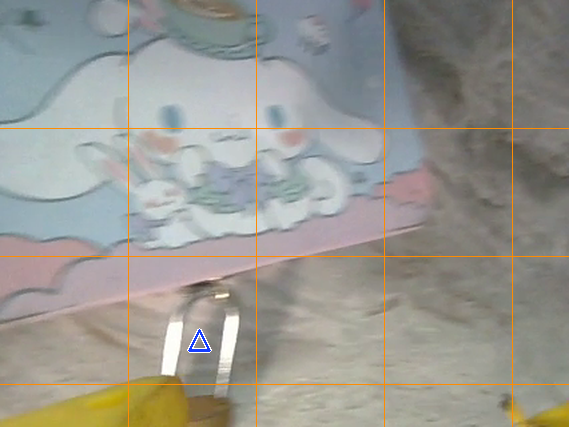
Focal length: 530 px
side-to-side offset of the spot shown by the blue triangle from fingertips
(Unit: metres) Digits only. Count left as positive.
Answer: 0.069
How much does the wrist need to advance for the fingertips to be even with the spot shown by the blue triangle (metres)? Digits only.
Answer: 0.098
